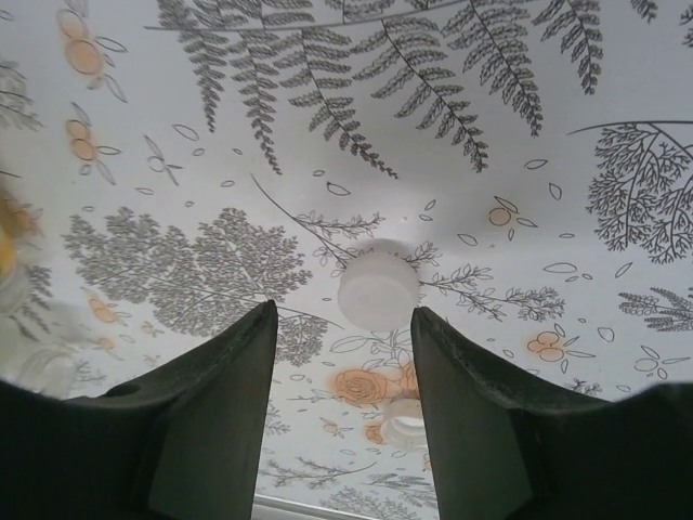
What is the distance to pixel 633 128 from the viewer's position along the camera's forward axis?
126mm

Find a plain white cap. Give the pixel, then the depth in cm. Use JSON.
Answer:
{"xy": [377, 289], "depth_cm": 16.5}

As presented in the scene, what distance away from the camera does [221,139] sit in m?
0.155

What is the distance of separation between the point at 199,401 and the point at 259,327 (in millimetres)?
45

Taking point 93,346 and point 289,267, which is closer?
point 289,267

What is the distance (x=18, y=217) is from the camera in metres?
0.197

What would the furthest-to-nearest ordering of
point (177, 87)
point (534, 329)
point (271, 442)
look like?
1. point (271, 442)
2. point (534, 329)
3. point (177, 87)

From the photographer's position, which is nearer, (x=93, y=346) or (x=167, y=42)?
(x=167, y=42)

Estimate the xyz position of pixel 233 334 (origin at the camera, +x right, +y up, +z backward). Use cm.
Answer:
(-3.0, -2.0, -11.1)

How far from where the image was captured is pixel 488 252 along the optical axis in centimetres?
16.0

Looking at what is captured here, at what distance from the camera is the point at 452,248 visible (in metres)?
0.162

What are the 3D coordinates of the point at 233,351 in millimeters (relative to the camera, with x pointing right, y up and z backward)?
(-26, -21, -97)

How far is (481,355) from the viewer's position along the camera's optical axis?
9.7cm

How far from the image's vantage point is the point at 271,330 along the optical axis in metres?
0.135

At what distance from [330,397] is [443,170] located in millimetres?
139

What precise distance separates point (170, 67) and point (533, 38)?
0.115 meters

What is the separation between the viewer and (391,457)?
0.818 feet

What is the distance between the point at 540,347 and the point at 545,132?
9.3 cm
